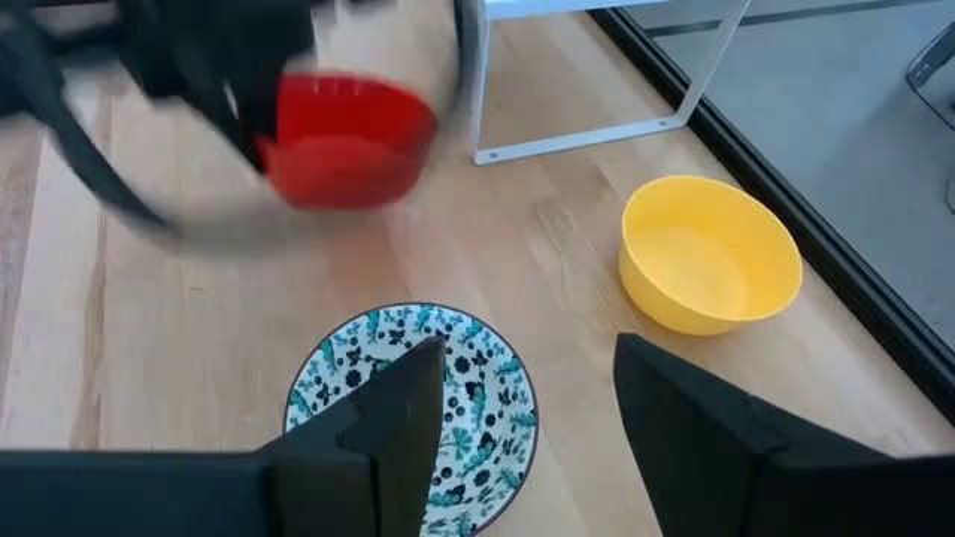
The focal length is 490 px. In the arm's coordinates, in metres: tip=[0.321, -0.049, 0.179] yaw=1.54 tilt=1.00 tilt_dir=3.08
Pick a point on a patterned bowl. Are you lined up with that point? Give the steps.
Patterned bowl: pixel (488, 434)
Spot straight below the gripper: (488, 494)
Error right in the picture ≈ 0.002 m
Error up in the picture ≈ 0.036 m
Picture right, in the arm's axes = (cos(yaw), sin(yaw)) = (cos(1.54), sin(1.54)) = (0.031, 1.000)
Picture up, in the arm's axes = (-sin(yaw), cos(yaw)) = (-1.000, 0.031)
Move = error right * picture right + error up * picture up = 0.002 * (0.031, 1.000) + 0.036 * (-1.000, 0.031) = (-0.036, 0.003) m
New position = tip + move = (0.321, -0.049) + (-0.036, 0.003) = (0.285, -0.046) m
Length of the move = sqrt((-0.036)^2 + 0.003^2) = 0.036 m
Lined up (within 0.02 m)? 0.036 >= 0.02, so no
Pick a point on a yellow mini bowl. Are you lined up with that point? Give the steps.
Yellow mini bowl: pixel (711, 263)
Spot straight below the gripper: (488, 494)
Error right in the picture ≈ 0.171 m
Error up in the picture ≈ 0.171 m
Picture right, in the arm's axes = (cos(yaw), sin(yaw)) = (cos(1.54), sin(1.54)) = (0.031, 1.000)
Picture up, in the arm's axes = (-sin(yaw), cos(yaw)) = (-1.000, 0.031)
Move = error right * picture right + error up * picture up = 0.171 * (0.031, 1.000) + 0.171 * (-1.000, 0.031) = (-0.166, 0.176) m
New position = tip + move = (0.321, -0.049) + (-0.166, 0.176) = (0.155, 0.127) m
Length of the move = sqrt((-0.166)^2 + 0.176^2) = 0.242 m
Lined up (within 0.02 m)? 0.242 >= 0.02, so no
